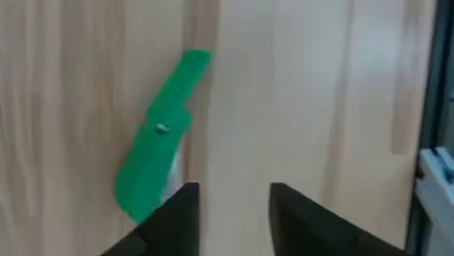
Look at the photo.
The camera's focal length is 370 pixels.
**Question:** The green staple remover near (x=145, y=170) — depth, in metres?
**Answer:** About 0.146 metres.

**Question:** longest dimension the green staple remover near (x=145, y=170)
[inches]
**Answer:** Around 2.8 inches long.

